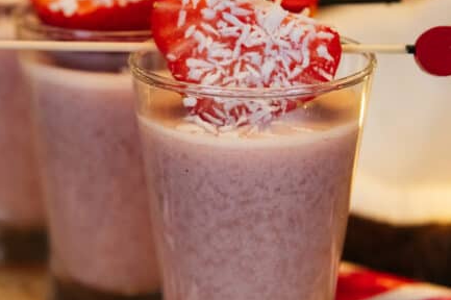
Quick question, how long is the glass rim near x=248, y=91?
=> 4.5cm
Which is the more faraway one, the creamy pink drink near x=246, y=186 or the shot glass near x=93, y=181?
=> the shot glass
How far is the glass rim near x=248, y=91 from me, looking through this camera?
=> 26.4cm
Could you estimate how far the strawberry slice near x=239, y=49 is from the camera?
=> 26.8cm
